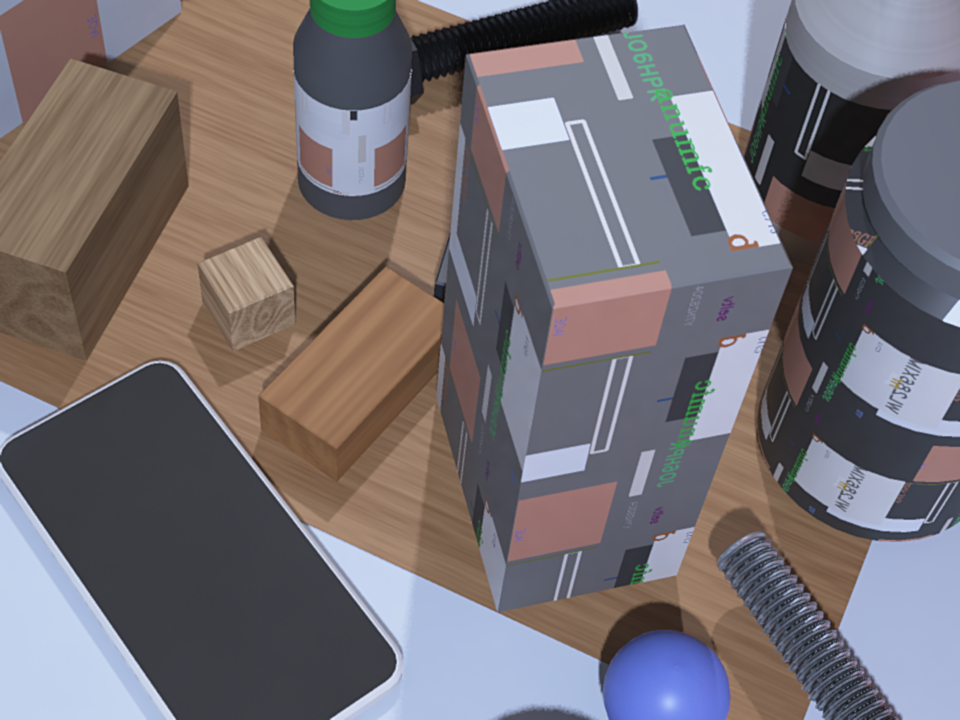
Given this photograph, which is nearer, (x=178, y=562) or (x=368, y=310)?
(x=178, y=562)

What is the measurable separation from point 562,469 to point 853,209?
0.378 feet

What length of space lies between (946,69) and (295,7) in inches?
11.09

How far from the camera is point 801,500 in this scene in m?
0.569

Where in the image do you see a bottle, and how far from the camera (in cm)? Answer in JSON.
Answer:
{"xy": [352, 106], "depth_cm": 58.3}

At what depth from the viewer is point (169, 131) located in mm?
601

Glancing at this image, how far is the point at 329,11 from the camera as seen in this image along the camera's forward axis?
55.6cm

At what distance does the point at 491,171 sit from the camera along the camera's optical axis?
1.452 ft

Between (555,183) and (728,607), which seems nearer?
(555,183)

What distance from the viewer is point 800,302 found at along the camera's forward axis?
53.8cm

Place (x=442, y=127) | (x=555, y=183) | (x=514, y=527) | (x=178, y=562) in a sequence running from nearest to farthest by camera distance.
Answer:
(x=555, y=183) < (x=514, y=527) < (x=178, y=562) < (x=442, y=127)

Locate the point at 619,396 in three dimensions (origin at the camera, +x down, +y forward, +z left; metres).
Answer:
(0.010, 0.447, -0.038)

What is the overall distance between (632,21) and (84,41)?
0.225 meters

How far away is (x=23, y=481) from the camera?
1.820 ft

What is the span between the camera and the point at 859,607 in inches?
22.04

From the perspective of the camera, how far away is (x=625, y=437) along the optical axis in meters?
0.468

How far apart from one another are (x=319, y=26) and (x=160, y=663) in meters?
0.222

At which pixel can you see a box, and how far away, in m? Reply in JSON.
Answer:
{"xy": [597, 308], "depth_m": 0.408}

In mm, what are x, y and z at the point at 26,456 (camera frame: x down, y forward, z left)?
(33, 560, 155)
